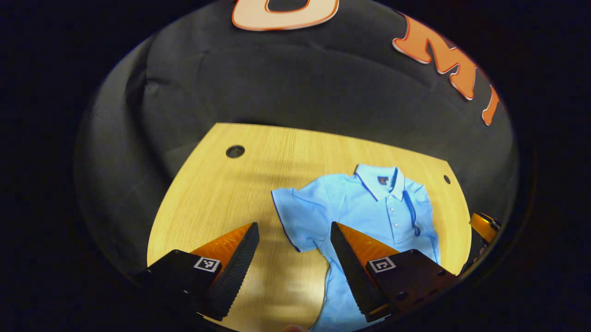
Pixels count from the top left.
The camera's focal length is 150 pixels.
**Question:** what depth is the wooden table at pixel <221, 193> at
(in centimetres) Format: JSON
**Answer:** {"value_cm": 30.5}

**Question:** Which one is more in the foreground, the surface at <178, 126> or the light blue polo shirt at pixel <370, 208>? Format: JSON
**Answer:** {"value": "light blue polo shirt at pixel <370, 208>"}

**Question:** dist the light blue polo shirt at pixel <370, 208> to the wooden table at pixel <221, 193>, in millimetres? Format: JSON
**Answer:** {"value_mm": 346}

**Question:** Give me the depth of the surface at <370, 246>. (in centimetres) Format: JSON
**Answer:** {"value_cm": 9.1}

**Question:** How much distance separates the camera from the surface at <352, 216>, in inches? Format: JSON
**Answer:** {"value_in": 11.3}

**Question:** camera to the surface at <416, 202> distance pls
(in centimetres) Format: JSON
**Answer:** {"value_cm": 30.6}

